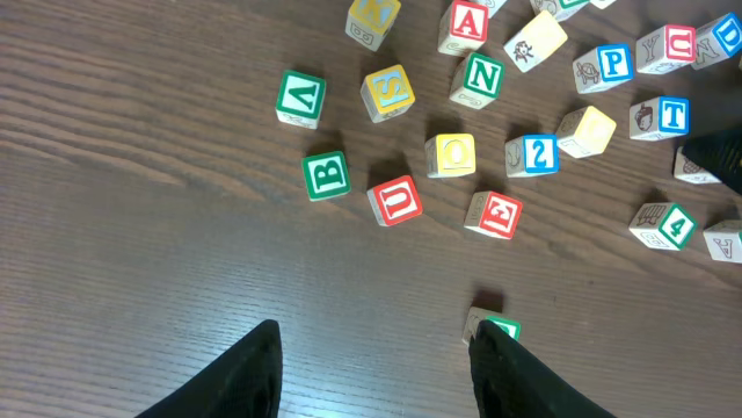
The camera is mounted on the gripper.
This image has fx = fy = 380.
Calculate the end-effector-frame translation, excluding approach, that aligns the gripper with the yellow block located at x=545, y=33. 5.3 in right and 2.6 in up.
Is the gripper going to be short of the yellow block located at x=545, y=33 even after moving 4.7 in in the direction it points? Yes.
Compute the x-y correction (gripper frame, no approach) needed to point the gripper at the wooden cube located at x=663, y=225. 9.5 in right and 3.0 in down.
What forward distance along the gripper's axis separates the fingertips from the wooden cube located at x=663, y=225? Around 8.0 in.
